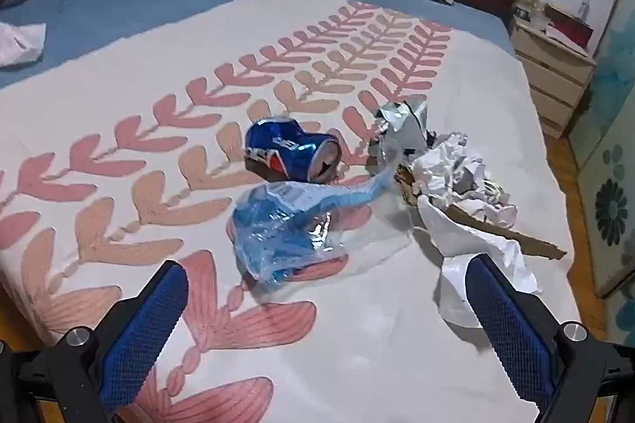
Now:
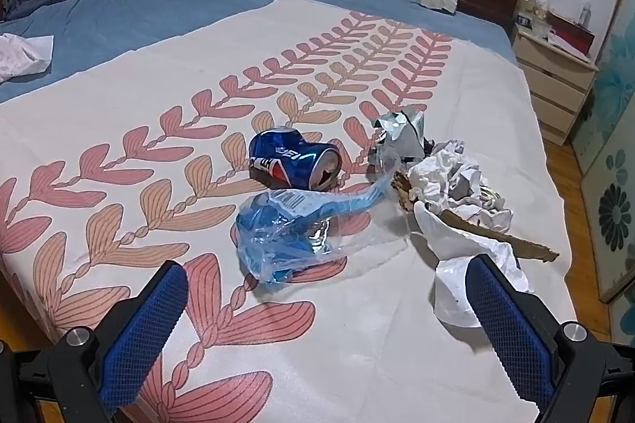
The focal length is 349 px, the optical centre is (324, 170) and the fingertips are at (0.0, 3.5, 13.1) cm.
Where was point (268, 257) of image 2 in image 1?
[267, 255]
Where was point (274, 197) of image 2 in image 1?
[272, 191]
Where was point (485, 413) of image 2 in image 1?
[489, 414]
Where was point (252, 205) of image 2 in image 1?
[250, 199]
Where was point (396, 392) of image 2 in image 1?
[401, 395]
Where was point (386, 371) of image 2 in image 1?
[390, 374]
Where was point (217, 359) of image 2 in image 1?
[214, 364]
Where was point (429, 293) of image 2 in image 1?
[433, 292]
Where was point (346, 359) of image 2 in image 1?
[349, 362]
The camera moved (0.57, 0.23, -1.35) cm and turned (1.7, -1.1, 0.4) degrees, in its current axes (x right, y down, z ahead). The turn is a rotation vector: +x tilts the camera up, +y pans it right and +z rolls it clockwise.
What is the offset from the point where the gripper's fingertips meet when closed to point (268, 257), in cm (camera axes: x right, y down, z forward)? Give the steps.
Same point in image 1: (267, 255)
Lens distortion: small
Corrected for the turn = (267, 255) rotated by (-1.7, 1.1, -0.4) degrees = (274, 266)
Shift in y = 266 - 257 = 9 px, too small to triangulate
Estimated depth ≈ 24.4 cm
Right of the camera ≈ -4.1 cm
Down from the camera ≈ 6.3 cm
From the fingertips = (right, down, depth) - fingertips = (-4.1, 6.3, 24.4) - (0.0, 3.5, 13.1) = (-4.1, 2.8, 11.3) cm
Between the fingers? no
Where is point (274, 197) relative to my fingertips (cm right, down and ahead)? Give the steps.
Same point in image 1: (272, 191)
Lens distortion: small
Corrected for the turn = (272, 191) rotated by (-1.7, 1.1, -0.4) degrees = (279, 202)
Shift in x = 279 - 274 = 5 px, too small to triangulate
Estimated depth ≈ 29.1 cm
Right of the camera = (x - centre x) · depth / focal length = (274 - 324) · 29.1 / 349 = -4.2 cm
Down from the camera = (y - centre y) · depth / focal length = (197 - 170) · 29.1 / 349 = 2.3 cm
From the fingertips = (right, down, depth) - fingertips = (-4.2, 2.3, 29.1) - (0.0, 3.5, 13.1) = (-4.2, -1.2, 16.0) cm
Between the fingers? no
